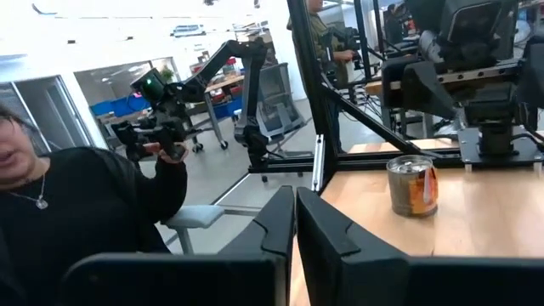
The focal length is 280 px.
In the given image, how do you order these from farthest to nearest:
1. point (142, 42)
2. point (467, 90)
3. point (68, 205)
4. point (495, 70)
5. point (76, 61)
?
point (142, 42) > point (76, 61) > point (68, 205) > point (467, 90) > point (495, 70)

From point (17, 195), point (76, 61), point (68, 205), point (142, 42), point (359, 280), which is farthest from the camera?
point (142, 42)

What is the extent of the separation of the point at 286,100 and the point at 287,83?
231mm

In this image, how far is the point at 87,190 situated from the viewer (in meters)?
0.615

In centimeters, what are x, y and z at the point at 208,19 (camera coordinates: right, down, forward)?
(-111.1, -236.8, 488.1)

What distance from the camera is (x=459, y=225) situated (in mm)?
439

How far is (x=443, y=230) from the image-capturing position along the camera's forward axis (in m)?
0.439

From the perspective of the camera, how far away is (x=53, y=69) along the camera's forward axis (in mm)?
3429

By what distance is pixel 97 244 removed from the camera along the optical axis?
1.950ft

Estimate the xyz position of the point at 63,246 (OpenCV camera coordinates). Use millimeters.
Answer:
(-416, 188, 547)

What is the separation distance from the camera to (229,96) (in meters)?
4.576

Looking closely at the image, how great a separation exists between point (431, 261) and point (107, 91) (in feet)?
14.997

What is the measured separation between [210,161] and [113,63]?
1966 mm

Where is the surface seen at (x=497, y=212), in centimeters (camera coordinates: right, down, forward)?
(36.8, 9.7, 44.4)

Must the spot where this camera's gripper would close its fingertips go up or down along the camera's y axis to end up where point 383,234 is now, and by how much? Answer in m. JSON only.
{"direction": "down", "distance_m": 0.121}

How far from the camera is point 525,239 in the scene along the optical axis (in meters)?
0.382

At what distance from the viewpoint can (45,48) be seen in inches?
132.40

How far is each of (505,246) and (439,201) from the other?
13.6 cm

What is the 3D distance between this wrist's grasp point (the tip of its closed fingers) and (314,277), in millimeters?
33

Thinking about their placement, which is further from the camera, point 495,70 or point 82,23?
point 82,23

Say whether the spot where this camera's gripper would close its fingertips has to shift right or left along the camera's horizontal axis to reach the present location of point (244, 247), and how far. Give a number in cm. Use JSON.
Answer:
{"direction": "left", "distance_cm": 1.6}

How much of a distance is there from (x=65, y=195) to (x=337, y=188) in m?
0.603

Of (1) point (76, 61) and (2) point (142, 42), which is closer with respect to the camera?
(1) point (76, 61)

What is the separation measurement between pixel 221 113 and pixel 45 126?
7.572 feet

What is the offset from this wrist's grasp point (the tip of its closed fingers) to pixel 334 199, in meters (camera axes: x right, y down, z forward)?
(0.132, 0.087, 0.512)

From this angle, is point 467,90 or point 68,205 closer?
point 467,90

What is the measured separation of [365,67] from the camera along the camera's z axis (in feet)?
6.816
